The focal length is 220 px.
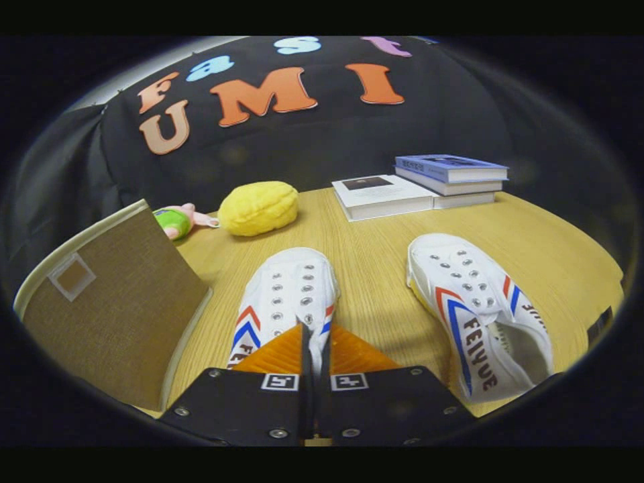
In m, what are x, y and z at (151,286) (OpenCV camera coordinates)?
(-0.160, 0.046, 0.157)

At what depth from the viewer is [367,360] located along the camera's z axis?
90mm

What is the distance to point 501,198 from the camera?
373 millimetres

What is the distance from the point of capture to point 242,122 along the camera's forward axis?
2.118 feet

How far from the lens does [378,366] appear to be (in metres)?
0.084

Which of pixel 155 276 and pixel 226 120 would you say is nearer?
pixel 155 276

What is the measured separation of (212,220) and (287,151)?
1.296ft

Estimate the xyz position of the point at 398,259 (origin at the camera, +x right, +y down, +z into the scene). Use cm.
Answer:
(9.4, 2.5, 25.6)

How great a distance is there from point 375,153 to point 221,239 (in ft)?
2.017

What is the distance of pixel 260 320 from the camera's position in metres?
0.145

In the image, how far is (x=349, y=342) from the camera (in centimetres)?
11.1

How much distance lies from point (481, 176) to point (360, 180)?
0.327m

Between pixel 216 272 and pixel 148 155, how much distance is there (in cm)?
86.4

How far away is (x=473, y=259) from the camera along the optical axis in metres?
0.166

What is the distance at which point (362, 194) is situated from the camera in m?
0.446

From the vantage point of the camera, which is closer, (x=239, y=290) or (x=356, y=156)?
(x=239, y=290)

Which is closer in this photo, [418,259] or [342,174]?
[418,259]

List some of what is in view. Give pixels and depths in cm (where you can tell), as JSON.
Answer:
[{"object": "storage box", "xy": [116, 315]}, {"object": "table", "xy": [378, 268], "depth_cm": 24.9}, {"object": "yellow plush toy", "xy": [258, 208], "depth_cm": 35.7}]
